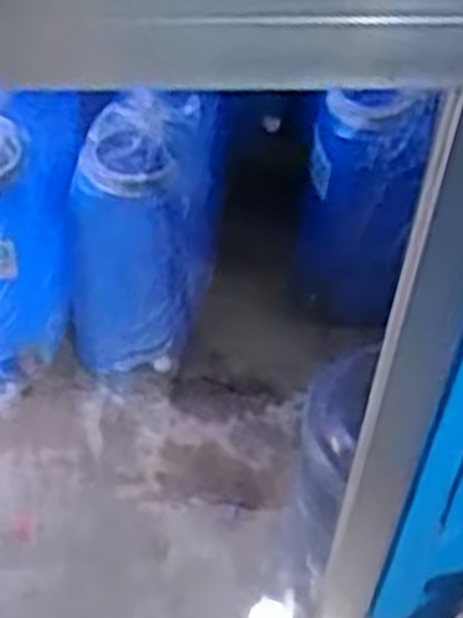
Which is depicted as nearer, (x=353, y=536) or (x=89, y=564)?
(x=353, y=536)

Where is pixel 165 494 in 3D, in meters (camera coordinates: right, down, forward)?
(-0.092, 0.261, 1.534)

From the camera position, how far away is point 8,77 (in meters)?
0.61

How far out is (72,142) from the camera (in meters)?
1.44

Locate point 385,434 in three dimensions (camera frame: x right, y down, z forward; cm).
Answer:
(15.2, 12.5, 110.9)

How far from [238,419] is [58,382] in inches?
10.89

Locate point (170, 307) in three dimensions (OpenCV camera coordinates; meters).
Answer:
(-0.085, -0.002, 1.519)

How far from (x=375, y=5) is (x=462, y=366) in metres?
0.41

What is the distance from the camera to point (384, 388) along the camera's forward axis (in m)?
1.09

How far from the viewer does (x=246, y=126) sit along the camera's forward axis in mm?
1519

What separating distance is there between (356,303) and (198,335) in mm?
231

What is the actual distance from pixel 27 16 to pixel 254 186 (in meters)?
0.99

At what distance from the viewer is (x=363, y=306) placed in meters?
1.61

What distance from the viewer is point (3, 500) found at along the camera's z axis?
5.025 ft

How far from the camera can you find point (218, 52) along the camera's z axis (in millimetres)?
616

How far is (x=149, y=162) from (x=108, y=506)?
48.4 centimetres

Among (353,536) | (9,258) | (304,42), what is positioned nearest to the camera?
(304,42)

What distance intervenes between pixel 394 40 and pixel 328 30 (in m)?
0.04

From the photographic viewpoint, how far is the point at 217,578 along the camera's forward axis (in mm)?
1409

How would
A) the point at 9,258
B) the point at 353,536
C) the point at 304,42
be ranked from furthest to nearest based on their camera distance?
1. the point at 9,258
2. the point at 353,536
3. the point at 304,42

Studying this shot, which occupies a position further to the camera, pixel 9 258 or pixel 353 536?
pixel 9 258

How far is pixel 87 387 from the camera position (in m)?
1.65
